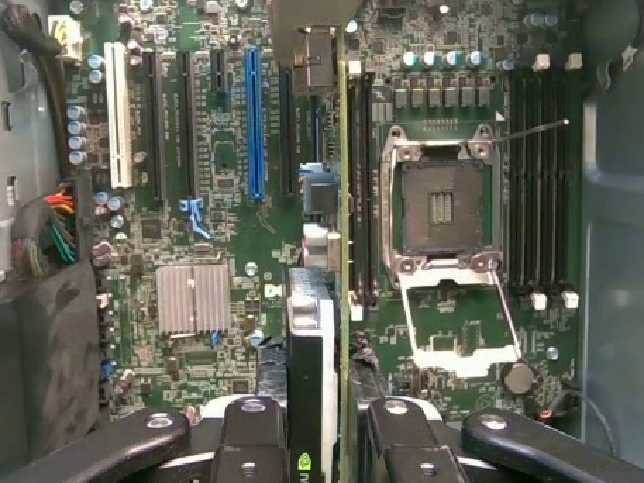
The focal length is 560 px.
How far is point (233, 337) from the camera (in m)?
0.35
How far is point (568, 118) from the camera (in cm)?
34.8
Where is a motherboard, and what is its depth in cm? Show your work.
Location: (212, 162)
Edges: (94, 221), (578, 172)
Size in pixels = sqrt((578 - 94)^2 + (221 - 172)^2) = 486 px
Physical size ≈ 30.6 cm
Distance from the camera = focal length * physical size / size in pixels = 560 * 30.6 / 486 = 35.3 cm
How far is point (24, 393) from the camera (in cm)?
23.9
